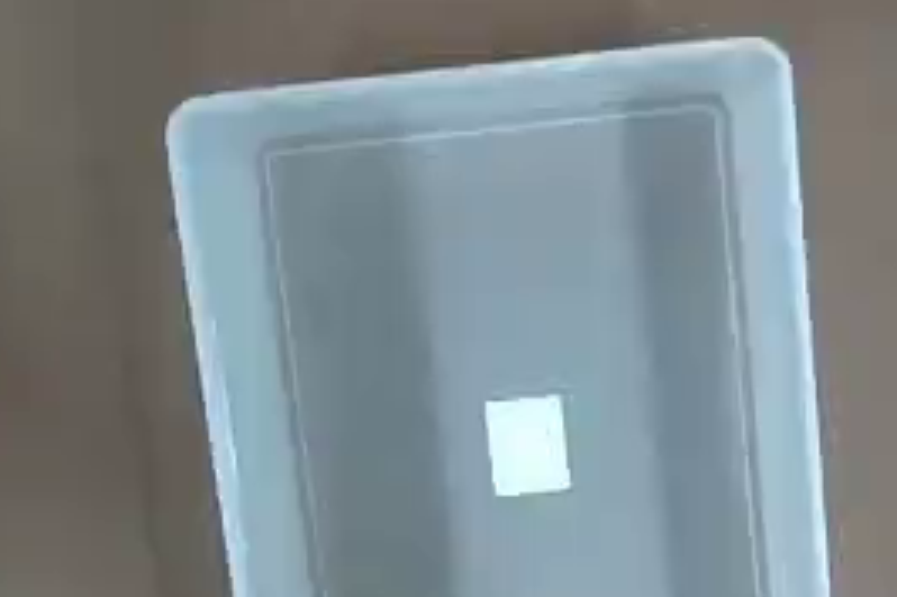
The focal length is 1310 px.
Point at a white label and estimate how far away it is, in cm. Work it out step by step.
Pixel: (527, 450)
Edge pixels: (521, 400), (532, 494)
Span in pixels = √((532 - 521)² + (494 - 400)²) = 95 px
Real span ≈ 4.5 cm
Distance = focal length · real span / span in pixels = 1310 · 4.5 / 95 = 62.1 cm
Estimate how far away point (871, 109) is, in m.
0.594
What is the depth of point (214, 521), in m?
0.624
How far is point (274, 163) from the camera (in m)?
0.600
